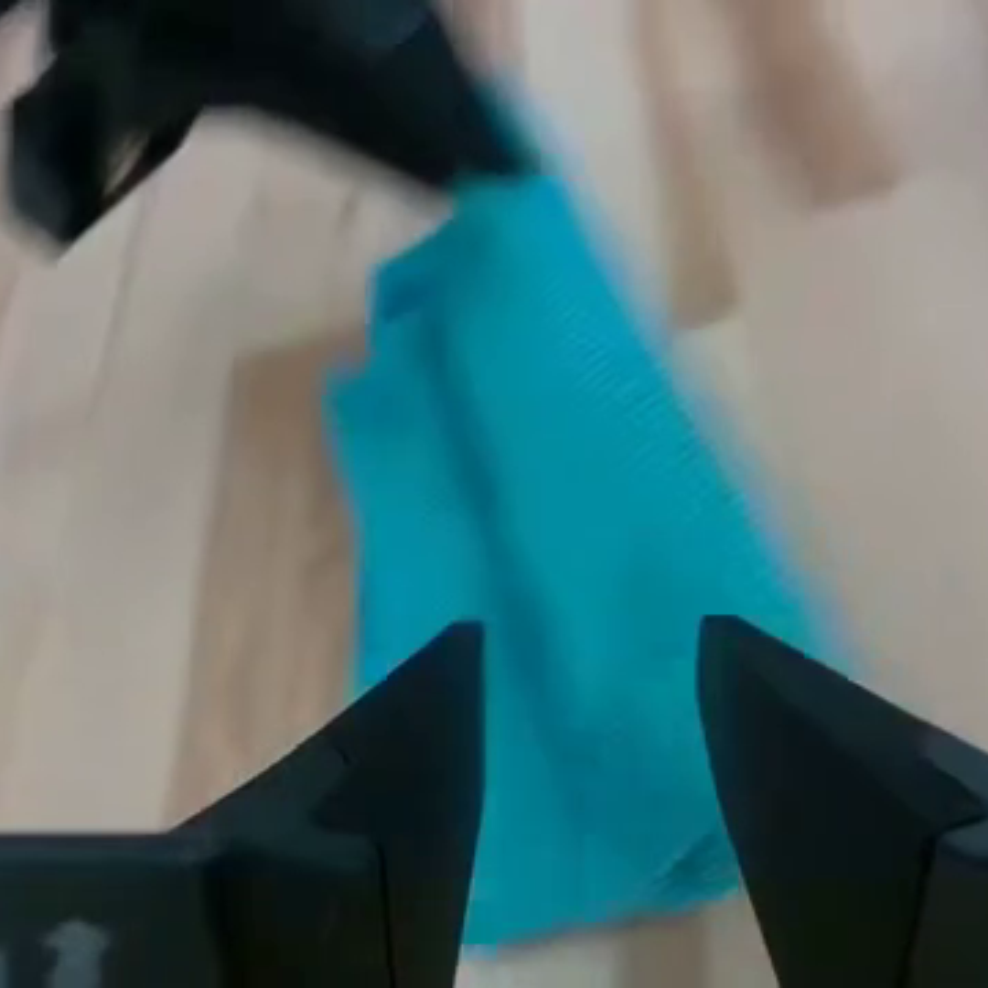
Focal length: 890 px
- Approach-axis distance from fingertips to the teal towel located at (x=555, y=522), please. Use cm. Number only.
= 5.8
